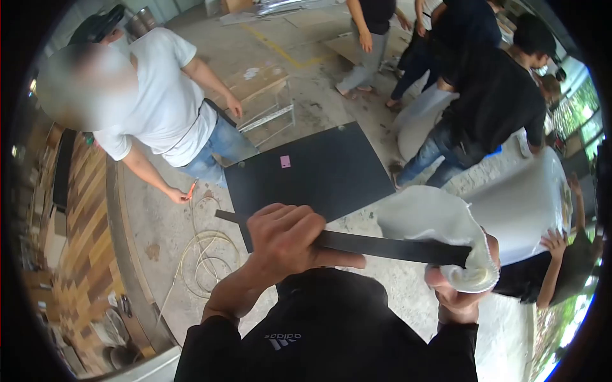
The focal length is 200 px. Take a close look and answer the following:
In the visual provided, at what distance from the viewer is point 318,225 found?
0.20m

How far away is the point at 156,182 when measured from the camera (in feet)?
2.17

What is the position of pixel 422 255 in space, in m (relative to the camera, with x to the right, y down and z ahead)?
(0.091, 0.053, 0.134)

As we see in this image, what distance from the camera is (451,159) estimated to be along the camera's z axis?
81.8cm

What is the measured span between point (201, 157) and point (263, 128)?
3.749 ft

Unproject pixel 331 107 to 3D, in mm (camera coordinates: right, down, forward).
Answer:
(194, -769, 1724)

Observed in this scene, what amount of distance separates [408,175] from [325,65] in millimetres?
1489

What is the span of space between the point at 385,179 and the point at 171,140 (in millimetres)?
937

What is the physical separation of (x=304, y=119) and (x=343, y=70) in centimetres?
81.3

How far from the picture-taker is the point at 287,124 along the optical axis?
5.342ft

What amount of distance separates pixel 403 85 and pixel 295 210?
1.85 m

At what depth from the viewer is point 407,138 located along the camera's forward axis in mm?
1432

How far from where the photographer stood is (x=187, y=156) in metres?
0.71

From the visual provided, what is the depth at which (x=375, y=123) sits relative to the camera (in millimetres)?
1632

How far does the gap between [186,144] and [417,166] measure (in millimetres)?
1271

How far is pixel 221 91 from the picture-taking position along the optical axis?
72.8 cm

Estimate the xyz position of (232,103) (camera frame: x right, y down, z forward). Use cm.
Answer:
(-36.6, -40.7, 81.2)

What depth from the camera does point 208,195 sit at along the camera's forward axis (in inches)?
57.89
